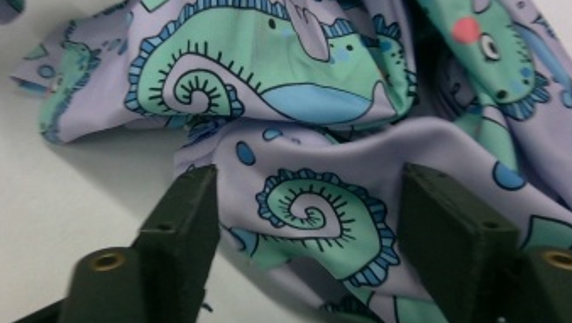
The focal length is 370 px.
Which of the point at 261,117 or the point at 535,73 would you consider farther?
the point at 535,73

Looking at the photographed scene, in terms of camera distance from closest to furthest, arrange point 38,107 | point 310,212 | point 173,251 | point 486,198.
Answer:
point 173,251
point 486,198
point 310,212
point 38,107

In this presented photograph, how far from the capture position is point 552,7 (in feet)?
0.727

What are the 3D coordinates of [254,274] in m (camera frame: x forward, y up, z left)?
(0.119, -0.037, 0.010)

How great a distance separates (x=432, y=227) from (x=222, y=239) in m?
0.068

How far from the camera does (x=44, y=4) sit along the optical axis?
20.6cm

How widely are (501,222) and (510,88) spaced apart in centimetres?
6.8

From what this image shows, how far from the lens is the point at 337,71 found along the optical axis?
0.401 feet

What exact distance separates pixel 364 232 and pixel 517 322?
40mm

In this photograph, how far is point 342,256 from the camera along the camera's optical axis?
10.6 cm

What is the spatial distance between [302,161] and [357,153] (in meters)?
0.015

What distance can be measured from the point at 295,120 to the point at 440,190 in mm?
41

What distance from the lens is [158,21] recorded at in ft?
0.371

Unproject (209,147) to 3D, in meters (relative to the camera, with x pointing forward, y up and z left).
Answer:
(0.113, 0.004, 0.024)

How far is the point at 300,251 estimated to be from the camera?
0.101m

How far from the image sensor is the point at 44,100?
156 millimetres

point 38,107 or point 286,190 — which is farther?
point 38,107

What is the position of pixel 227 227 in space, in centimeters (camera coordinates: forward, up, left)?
(10.7, -1.9, 1.7)

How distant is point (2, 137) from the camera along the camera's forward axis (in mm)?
152

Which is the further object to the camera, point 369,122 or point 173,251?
point 369,122

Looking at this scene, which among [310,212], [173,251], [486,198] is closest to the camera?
[173,251]

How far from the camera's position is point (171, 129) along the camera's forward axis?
157 mm
